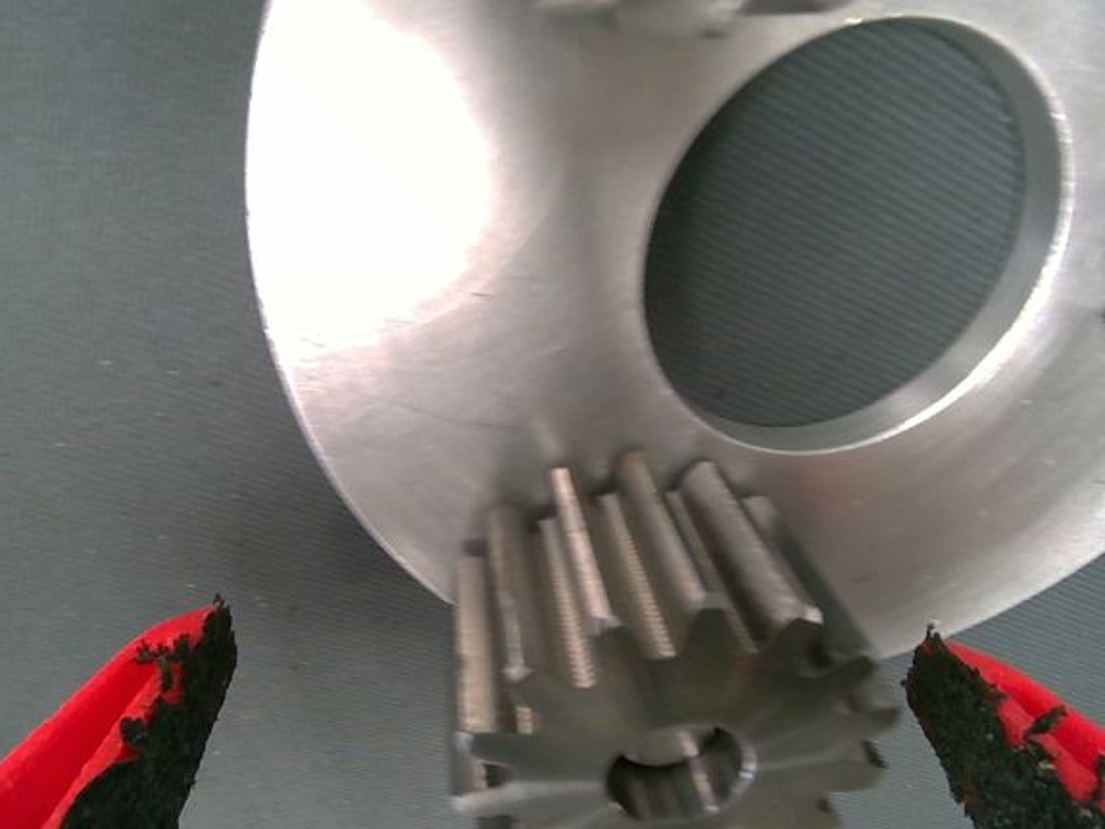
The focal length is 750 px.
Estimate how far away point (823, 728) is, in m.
0.081
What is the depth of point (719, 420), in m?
0.103
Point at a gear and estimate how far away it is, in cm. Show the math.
Location: (663, 720)
Edges: (462, 812), (796, 578)
Span in the image = √((796 - 462)² + (812 - 578)²) = 408 px
Actual span ≈ 4.3 cm
Distance from the camera = focal length × actual span / span in the image = 750 × 4.3 / 408 = 7.9 cm
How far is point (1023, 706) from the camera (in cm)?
8.0
